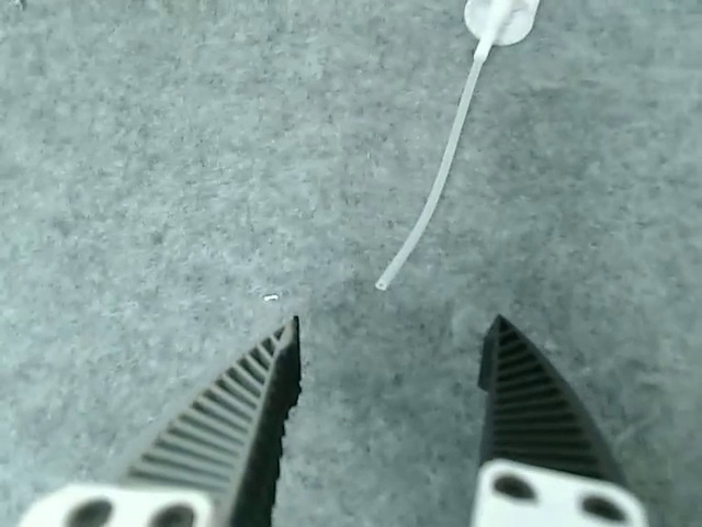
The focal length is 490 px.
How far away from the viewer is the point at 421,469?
0.150m

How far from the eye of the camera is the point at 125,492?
2.91 inches

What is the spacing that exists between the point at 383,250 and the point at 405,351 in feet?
0.111

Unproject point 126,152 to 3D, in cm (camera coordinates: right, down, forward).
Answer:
(-8.3, -4.3, 18.6)

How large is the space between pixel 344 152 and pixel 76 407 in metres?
0.126

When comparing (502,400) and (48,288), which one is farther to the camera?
(48,288)

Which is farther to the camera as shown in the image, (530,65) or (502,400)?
(530,65)

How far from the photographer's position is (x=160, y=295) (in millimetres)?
171

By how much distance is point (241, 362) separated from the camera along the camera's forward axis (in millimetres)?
113

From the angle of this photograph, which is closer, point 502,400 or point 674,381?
point 502,400

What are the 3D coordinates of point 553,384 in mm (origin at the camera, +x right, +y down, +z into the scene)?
(42, 24, 102)

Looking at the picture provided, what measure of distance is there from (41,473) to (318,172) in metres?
0.136

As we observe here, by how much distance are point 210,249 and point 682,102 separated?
169mm

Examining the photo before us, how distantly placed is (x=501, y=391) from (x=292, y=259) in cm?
8.8

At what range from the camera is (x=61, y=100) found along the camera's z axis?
0.196 meters

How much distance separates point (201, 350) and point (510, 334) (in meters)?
0.100

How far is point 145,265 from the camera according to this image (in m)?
0.174

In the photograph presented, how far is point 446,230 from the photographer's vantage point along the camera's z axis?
0.165m

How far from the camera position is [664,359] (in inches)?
5.90

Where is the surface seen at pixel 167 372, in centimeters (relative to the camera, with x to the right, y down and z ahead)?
(-6.1, 3.5, 16.5)

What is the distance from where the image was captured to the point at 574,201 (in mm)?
163
